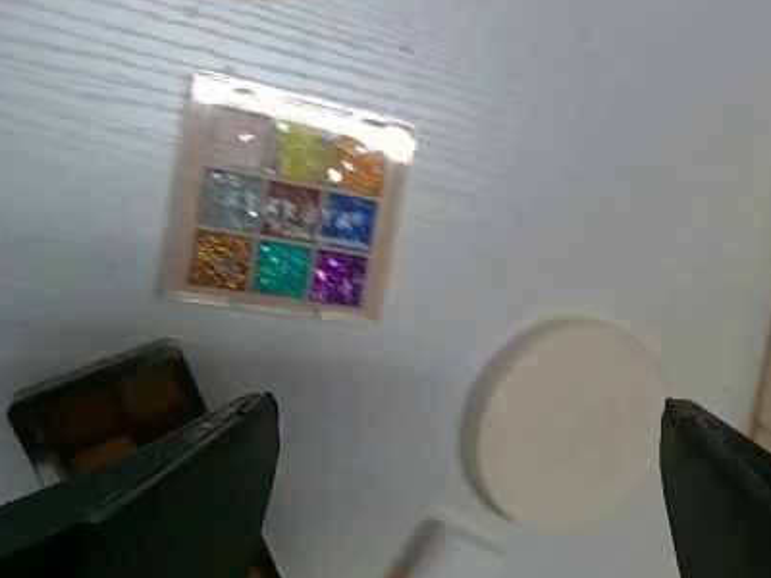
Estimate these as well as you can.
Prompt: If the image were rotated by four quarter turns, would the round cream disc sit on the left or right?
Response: right

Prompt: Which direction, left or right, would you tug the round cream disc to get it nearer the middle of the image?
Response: left

